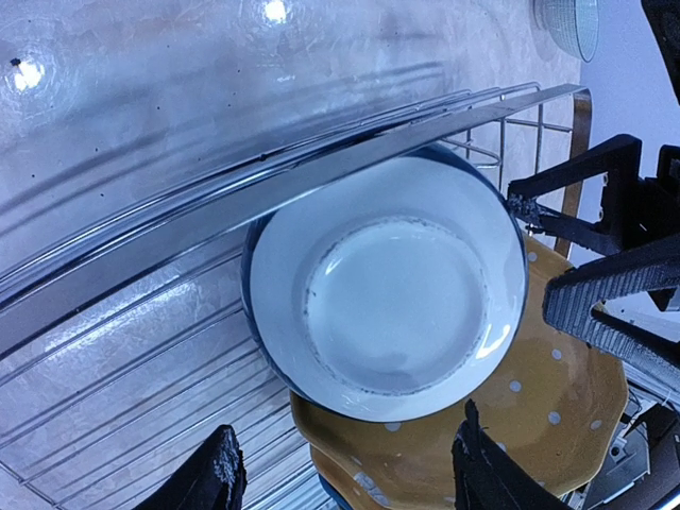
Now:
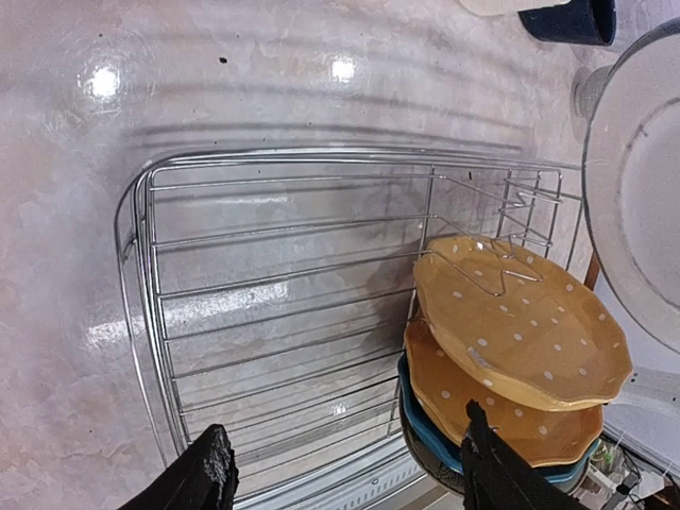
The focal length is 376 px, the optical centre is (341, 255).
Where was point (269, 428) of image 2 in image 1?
hidden
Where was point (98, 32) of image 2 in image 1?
out of view
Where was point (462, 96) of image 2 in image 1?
[387, 21]
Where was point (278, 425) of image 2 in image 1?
hidden
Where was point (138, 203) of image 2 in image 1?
out of view
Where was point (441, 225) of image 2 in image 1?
hidden
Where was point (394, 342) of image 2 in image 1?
hidden
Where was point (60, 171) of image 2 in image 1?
out of view
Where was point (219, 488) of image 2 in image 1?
on the gripper
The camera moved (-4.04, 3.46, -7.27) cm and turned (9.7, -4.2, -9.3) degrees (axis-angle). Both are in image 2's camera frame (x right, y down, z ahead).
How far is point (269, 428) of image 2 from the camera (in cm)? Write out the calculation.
Same point in image 1: hidden, so can't triangulate
Estimated depth ≈ 30.3 cm
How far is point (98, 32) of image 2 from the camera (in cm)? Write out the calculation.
Same point in image 1: out of view, so can't triangulate
Estimated depth ≈ 14.6 cm
